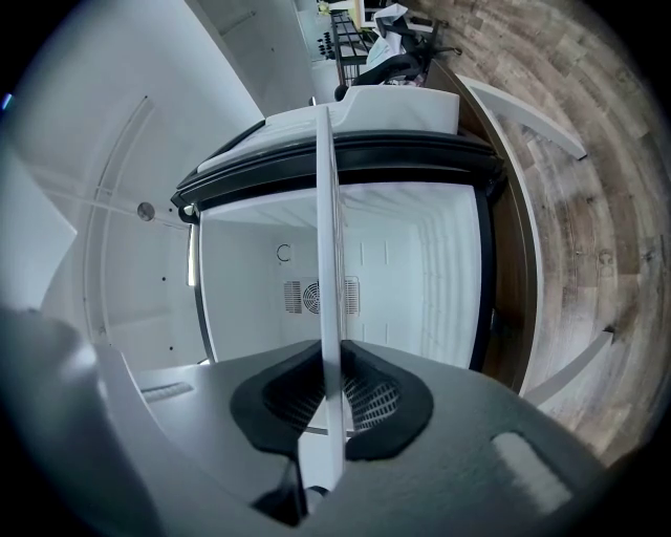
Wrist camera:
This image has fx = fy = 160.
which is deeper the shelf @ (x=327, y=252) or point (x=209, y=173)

Point (x=209, y=173)

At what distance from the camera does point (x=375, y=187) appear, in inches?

6.8in

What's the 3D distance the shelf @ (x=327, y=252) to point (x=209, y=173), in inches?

7.9in

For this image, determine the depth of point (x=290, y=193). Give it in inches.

7.3in

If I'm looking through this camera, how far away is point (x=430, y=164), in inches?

5.4in

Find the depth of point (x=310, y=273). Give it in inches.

15.5in

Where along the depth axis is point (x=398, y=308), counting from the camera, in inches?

14.4in

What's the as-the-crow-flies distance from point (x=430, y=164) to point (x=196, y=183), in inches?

11.3in

